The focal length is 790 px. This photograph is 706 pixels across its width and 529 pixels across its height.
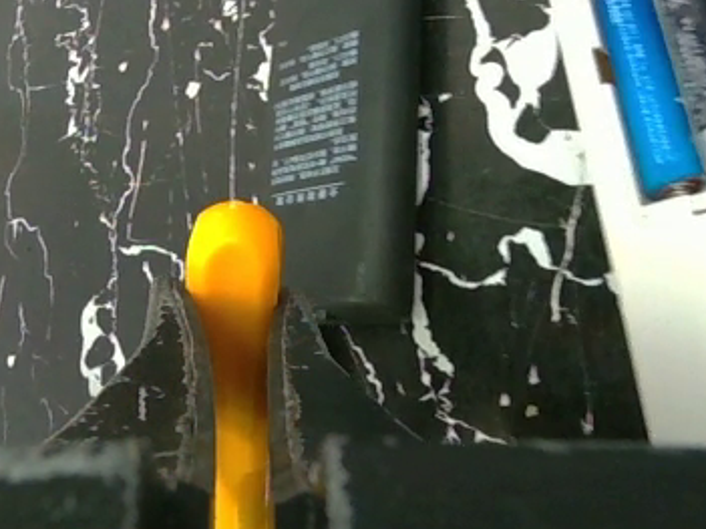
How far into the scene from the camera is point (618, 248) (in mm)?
145

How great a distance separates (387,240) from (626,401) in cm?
6.1

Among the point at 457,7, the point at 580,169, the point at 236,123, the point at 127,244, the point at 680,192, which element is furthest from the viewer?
the point at 127,244

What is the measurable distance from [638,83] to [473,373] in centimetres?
7.0

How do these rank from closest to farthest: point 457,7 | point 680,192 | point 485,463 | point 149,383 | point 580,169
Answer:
1. point 485,463
2. point 149,383
3. point 680,192
4. point 580,169
5. point 457,7

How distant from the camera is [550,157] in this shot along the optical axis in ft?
0.58

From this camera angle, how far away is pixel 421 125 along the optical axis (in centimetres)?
20.1

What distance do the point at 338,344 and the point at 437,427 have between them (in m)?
0.04

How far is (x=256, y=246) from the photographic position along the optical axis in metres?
0.12

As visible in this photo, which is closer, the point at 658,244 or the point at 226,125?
the point at 658,244

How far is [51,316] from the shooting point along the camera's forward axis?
0.965 feet

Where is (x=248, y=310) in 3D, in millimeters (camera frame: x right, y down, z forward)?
(-17, 7, 123)

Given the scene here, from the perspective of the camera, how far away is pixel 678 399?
0.13m

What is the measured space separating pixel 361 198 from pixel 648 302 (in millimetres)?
71

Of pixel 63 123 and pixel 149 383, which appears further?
pixel 63 123

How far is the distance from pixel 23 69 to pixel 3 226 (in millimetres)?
77

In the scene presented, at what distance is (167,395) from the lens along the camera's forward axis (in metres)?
0.09

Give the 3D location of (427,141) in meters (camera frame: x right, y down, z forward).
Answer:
(0.018, -0.031, 0.199)

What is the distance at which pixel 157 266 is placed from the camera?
257mm

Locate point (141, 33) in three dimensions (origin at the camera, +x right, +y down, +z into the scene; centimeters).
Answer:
(-8.1, -8.8, 28.9)

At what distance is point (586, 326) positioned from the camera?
0.547 ft

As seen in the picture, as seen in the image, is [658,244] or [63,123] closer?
[658,244]

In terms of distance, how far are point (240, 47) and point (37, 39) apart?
148 mm
